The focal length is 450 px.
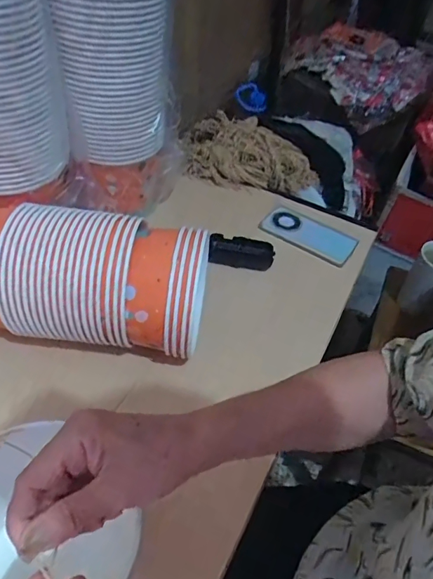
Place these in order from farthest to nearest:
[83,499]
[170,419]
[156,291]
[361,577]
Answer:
[156,291] > [361,577] > [170,419] > [83,499]

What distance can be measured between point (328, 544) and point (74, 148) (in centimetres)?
57.5

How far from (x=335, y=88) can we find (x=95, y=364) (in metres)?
1.213

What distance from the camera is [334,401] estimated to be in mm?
372

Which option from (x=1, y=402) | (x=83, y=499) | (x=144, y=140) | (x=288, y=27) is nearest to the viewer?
(x=83, y=499)

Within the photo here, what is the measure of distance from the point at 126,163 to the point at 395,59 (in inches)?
51.13

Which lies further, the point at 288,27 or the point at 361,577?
the point at 288,27

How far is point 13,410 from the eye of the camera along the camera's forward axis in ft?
1.850

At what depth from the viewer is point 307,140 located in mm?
1297

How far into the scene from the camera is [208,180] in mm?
873

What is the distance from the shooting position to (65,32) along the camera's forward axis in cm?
53.3

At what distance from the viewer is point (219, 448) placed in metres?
0.333

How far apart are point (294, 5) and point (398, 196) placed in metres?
0.614

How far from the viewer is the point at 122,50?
1.809ft

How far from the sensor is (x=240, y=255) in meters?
0.729

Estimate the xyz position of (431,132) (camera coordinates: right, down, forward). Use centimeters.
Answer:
(74.1, -54.1, 154.2)

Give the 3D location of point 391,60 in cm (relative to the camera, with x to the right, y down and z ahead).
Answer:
(59.8, -77.9, 152.4)

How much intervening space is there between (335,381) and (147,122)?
1.472 ft

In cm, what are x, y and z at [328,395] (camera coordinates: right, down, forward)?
(9.3, 8.8, 37.2)

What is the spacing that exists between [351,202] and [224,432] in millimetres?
1010

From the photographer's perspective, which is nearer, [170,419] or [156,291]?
[170,419]

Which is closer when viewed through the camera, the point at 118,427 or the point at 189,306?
the point at 118,427

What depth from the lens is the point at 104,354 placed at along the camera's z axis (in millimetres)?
590
